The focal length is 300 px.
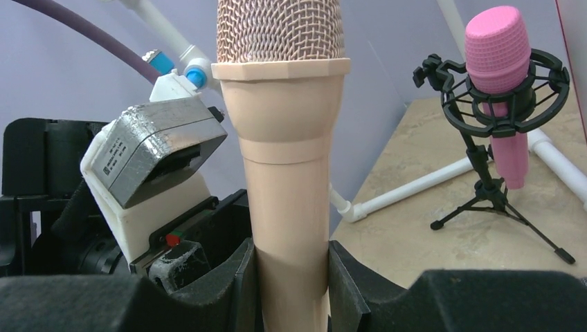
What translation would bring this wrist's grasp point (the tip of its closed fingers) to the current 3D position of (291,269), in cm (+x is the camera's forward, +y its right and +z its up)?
(-2.9, -0.1, -0.3)

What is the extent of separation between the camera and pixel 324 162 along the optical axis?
0.111 metres

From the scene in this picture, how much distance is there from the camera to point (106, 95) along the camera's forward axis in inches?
17.90

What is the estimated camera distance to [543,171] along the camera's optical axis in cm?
48.7

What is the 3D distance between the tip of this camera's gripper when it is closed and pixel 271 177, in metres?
0.052

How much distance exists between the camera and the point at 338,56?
96 mm

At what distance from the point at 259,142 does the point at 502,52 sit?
22.7 cm

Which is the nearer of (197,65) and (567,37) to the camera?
(567,37)

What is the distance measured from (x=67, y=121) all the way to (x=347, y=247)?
1.854ft

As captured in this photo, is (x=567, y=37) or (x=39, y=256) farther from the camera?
(x=567, y=37)

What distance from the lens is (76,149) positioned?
0.172 metres

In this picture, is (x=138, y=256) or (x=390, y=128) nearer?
(x=138, y=256)

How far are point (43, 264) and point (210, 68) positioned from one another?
33.3cm

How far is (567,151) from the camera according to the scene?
484mm

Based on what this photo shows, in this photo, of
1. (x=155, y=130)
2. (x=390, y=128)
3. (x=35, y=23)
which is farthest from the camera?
(x=390, y=128)

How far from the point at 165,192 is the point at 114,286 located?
0.122 metres

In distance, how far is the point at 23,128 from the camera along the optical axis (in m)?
0.164

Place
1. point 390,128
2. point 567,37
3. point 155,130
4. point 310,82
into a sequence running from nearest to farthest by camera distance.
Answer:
point 310,82
point 155,130
point 567,37
point 390,128

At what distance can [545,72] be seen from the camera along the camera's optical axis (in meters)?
0.260

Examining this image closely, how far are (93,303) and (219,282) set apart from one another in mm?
55

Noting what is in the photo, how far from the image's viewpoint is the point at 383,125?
818 millimetres

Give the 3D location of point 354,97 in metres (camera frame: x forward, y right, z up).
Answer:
(0.749, 0.138, 0.179)

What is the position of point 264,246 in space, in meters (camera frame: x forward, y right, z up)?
(0.118, -0.013, -0.030)

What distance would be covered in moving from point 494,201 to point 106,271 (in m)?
0.497

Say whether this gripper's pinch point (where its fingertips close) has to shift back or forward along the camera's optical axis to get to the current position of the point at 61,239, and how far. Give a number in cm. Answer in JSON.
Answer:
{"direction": "forward", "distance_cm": 3.6}

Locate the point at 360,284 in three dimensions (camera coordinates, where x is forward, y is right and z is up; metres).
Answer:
(0.083, 0.017, -0.032)

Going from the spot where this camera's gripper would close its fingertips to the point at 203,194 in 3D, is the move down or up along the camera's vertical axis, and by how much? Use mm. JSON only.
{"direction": "up", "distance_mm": 22}
